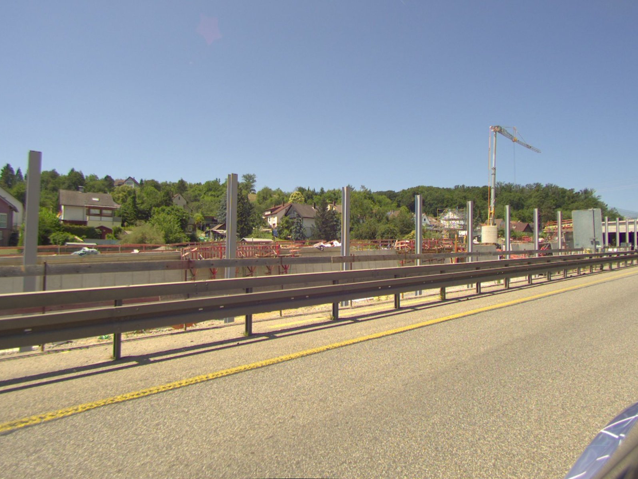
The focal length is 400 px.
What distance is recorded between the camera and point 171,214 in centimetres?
7210

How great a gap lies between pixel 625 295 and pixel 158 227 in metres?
67.1

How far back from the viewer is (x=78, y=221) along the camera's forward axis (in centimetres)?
7515

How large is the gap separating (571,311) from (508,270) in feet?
12.9

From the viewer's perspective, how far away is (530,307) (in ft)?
29.9

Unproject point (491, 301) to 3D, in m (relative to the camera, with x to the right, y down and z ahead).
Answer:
(4.15, 1.44, 9.89)

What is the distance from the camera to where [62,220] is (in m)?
73.4

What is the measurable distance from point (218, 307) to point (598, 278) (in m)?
26.9

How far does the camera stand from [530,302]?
32.4 ft

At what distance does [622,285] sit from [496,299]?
6.51 m

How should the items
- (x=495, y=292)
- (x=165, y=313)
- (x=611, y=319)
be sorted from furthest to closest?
(x=165, y=313)
(x=495, y=292)
(x=611, y=319)

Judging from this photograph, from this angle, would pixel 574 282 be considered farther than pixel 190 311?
No

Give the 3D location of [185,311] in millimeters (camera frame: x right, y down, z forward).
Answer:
(-10994, 5686, 32035)

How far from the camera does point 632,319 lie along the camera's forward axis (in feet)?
25.7

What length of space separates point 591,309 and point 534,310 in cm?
121

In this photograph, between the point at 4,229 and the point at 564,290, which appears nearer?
the point at 564,290

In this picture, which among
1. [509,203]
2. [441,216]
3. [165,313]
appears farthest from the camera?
[441,216]

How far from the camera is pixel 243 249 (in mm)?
34125

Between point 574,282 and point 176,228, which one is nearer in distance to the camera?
point 574,282

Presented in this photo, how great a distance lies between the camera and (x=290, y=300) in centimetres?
3863

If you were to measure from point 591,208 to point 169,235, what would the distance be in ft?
194

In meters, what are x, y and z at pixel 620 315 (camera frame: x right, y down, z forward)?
(5.92, 1.44, 8.19)

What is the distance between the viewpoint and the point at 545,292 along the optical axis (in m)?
11.7
